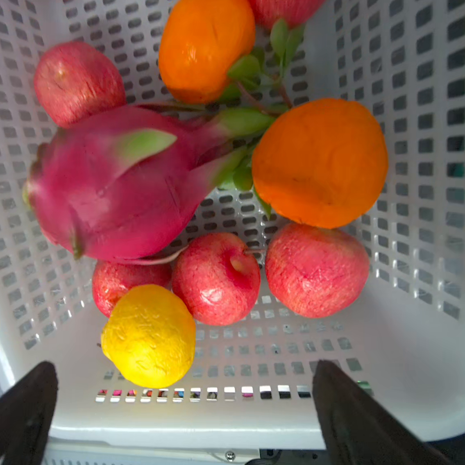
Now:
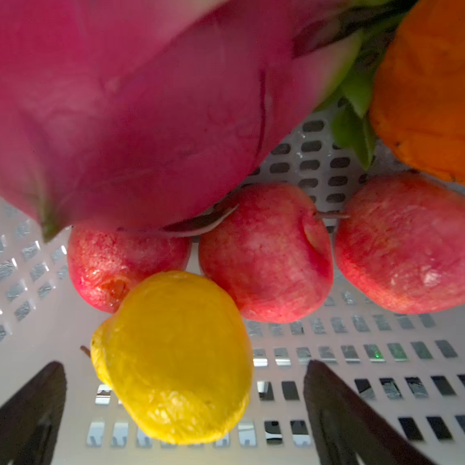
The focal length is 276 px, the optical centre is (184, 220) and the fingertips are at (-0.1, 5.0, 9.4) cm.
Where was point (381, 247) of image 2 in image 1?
[279, 268]
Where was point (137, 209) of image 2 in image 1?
[118, 244]
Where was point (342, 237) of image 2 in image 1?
[265, 264]
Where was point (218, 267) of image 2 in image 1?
[177, 284]
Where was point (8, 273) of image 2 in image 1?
[58, 291]
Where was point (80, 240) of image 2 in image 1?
[98, 271]
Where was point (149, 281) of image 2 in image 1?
[131, 289]
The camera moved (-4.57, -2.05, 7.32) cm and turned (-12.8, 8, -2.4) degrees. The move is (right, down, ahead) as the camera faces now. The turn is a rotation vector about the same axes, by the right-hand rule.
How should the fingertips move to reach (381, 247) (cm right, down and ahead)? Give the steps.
Match in image 1: (279, 268)
Lens distortion: small
Without the rotation = (279, 268) rotated by (12.8, -8, 2.4) degrees = (236, 208)
Shift in x = 236 - 381 = -145 px
Pixels from centre = 236 - 184 = 52 px
Depth = (focal length * move right - pixels from centre * move ahead) / shift = (276 * (-4.57) - 52 * 7.32) / (-145) = (-1261.32 - 380.64) / (-145) = -1641.96 / (-145) = 11.3 cm
Right of the camera = (x - centre x) * depth / focal length = (381 - 184) * 11.3 / 276 = 8.1 cm
Down from the camera = (y - centre y) * depth / focal length = (247 - 220) * 11.3 / 276 = 1.1 cm
Offset = (right, down, depth) - fingertips = (8.1, 1.1, 11.3) - (-0.1, 5.0, 9.4) = (8.2, -3.9, 1.9) cm
Is that point where the fingertips would close? no
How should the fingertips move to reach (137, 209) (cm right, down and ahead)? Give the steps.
Match in image 1: (118, 244)
Lens distortion: small
Without the rotation = (118, 244) rotated by (12.8, -8, 2.4) degrees = (75, 178)
Shift in x = 75 - 137 = -62 px
Pixels from centre = 75 - 184 = -109 px
Depth = (focal length * move right - pixels from centre * move ahead) / shift = (276 * (-4.57) - (-109) * 7.32) / (-62) = (-1261.32 - (-797.88)) / (-62) = -463.44 / (-62) = 7.5 cm
Right of the camera = (x - centre x) * depth / focal length = (137 - 184) * 7.5 / 276 = -1.3 cm
Down from the camera = (y - centre y) * depth / focal length = (209 - 220) * 7.5 / 276 = -0.3 cm
Offset = (right, down, depth) - fingertips = (-1.3, -0.3, 7.5) - (-0.1, 5.0, 9.4) = (-1.2, -5.3, -1.9) cm
Is that point where the fingertips would close? no
